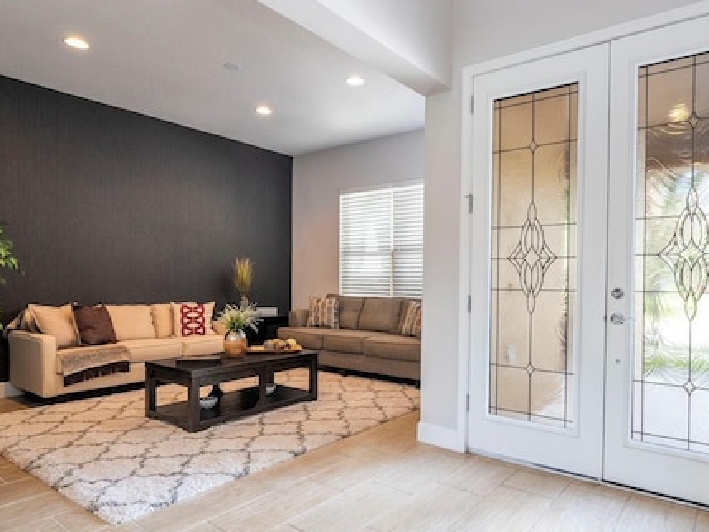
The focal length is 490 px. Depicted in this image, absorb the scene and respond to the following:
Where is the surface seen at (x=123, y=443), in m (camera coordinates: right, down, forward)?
(-1.51, 1.18, 3.35)

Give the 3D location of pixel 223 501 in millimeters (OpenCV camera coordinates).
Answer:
(-649, 1192, 2508)

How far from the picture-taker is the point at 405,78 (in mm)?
3163

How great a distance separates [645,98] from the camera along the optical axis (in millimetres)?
2483

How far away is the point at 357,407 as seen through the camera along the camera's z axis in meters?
4.23

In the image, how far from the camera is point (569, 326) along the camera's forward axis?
2.71 m

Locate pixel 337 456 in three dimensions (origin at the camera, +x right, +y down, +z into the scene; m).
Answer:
(-0.10, 1.21, 3.09)

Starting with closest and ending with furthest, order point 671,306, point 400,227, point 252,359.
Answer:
point 671,306 < point 252,359 < point 400,227

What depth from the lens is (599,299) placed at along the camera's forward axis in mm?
2581

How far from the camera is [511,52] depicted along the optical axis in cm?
298

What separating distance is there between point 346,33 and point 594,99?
1383 mm

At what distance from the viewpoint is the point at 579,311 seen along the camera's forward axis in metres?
2.66

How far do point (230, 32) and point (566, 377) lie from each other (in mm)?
3426

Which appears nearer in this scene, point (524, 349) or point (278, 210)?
point (524, 349)

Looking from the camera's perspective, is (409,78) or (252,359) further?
(252,359)

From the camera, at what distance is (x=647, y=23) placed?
2.48 metres

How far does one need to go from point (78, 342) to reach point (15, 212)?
139cm

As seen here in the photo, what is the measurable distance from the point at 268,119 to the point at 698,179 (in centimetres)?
472

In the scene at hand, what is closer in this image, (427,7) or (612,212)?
(612,212)

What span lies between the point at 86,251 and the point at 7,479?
3.14 m

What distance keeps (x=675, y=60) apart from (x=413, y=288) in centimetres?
421

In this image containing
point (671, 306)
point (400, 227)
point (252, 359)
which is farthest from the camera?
point (400, 227)

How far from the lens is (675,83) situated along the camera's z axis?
240 centimetres
